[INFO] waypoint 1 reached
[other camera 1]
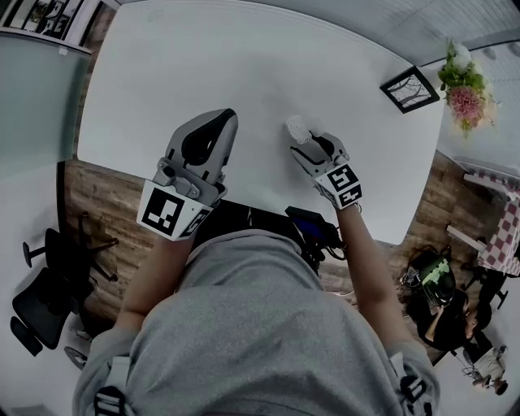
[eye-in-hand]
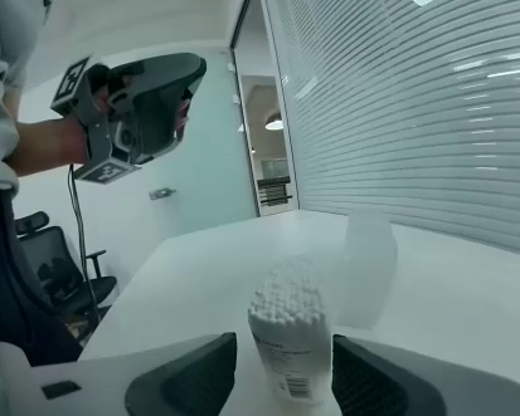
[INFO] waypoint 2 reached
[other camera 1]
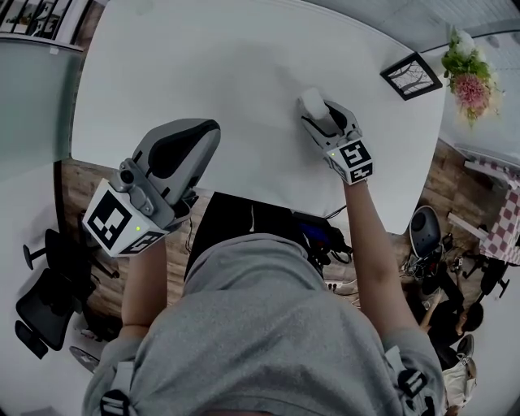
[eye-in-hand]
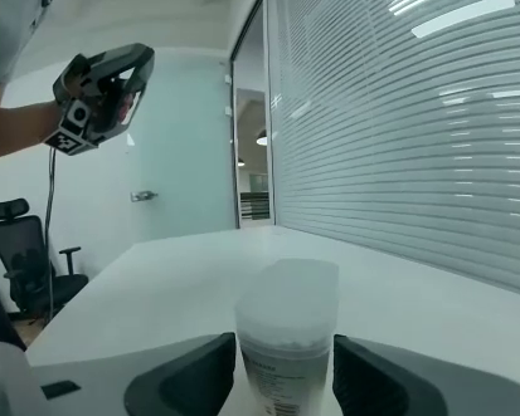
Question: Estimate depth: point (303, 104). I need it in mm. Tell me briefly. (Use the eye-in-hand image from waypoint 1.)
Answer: Roughly 744 millimetres from the viewpoint.

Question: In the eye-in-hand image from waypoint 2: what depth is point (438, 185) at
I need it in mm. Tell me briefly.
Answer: About 269 millimetres from the camera.

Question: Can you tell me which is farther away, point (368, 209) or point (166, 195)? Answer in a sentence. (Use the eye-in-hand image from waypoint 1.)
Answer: Point (166, 195) is farther.

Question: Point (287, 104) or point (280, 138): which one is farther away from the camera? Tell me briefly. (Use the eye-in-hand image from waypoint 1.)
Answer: Point (280, 138), I'd say.

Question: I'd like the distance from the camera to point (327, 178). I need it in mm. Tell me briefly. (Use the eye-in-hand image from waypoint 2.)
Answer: About 583 millimetres.

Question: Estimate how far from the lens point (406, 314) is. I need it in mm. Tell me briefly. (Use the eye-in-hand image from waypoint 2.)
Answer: Roughly 157 millimetres from the viewpoint.

